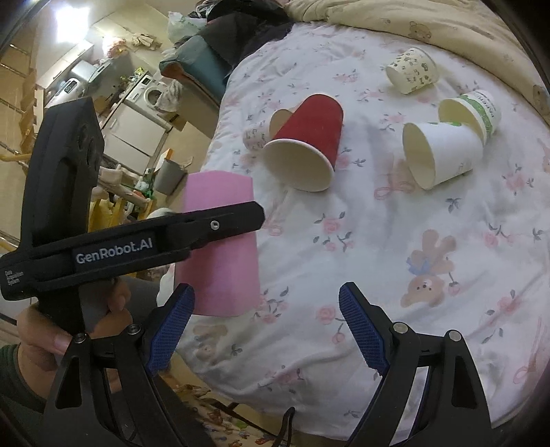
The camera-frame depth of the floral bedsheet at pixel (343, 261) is 209 mm.
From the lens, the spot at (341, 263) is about 210 mm away.
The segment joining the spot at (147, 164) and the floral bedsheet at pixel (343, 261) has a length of 2611 mm.
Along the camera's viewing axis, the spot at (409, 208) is 185 mm out.
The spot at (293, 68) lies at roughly 394 mm from the camera.
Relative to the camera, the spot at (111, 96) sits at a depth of 1865 mm.
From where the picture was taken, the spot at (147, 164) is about 2175 mm away.
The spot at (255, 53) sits 519 mm from the camera.
